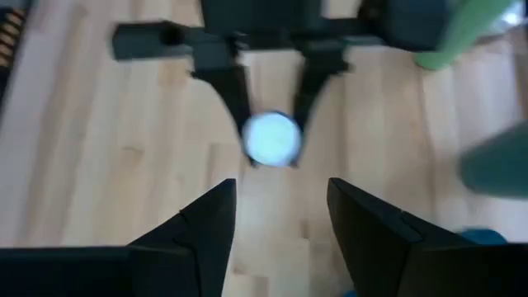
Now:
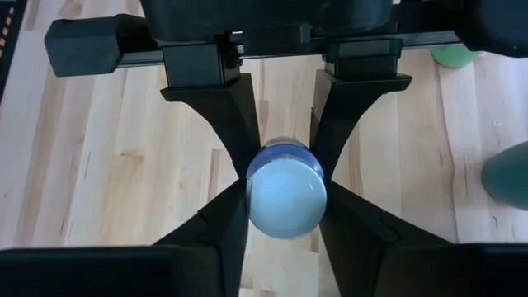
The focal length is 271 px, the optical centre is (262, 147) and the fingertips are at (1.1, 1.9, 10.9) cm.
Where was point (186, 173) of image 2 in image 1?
[184, 166]
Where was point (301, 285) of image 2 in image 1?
[292, 270]
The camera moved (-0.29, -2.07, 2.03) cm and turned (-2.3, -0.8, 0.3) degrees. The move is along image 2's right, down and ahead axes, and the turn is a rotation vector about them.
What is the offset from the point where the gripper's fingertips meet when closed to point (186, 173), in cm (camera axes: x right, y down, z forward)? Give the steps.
In image 1: (184, 166)
Lens distortion: small
Without the rotation = (184, 166) rotated by (2.3, 0.8, -0.3) degrees = (188, 155)
Parallax in y = 155 - 173 = -18 px
Pixels from centre = 155 - 147 = 8 px
Depth = (focal length × move down - pixels from centre × move ahead) / parallax = (271 × (-2.07) - 8 × 2.03) / (-18) = (-560.97 - 16.24) / (-18) = -577.21 / (-18) = 32.1 cm
Right of the camera = (x - centre x) × depth / focal length = (186 - 262) × 32.1 / 271 = -9.0 cm
Down from the camera = (y - centre y) × depth / focal length = (173 - 147) × 32.1 / 271 = 3.1 cm
Offset = (right, down, depth) - fingertips = (-9.0, 3.1, 32.1) - (1.1, 1.9, 10.9) = (-10.1, 1.2, 21.2) cm
Would the fingertips close on that exact spot? no
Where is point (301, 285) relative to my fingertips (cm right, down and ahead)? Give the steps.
In image 1: (292, 270)
Lens distortion: small
Without the rotation = (292, 270) rotated by (2.3, 0.8, -0.3) degrees = (296, 257)
Parallax in y = 257 - 285 = -28 px
Pixels from centre = 257 - 147 = 110 px
Depth = (focal length × move down - pixels from centre × move ahead) / parallax = (271 × (-2.07) - 110 × 2.03) / (-28) = (-560.97 - 223.3) / (-28) = -784.27 / (-28) = 28.0 cm
Right of the camera = (x - centre x) × depth / focal length = (301 - 262) × 28.0 / 271 = 4.0 cm
Down from the camera = (y - centre y) × depth / focal length = (285 - 147) × 28.0 / 271 = 14.3 cm
Offset = (right, down, depth) - fingertips = (4.0, 14.3, 28.0) - (1.1, 1.9, 10.9) = (2.9, 12.4, 17.1) cm
Would the fingertips close on that exact spot? no
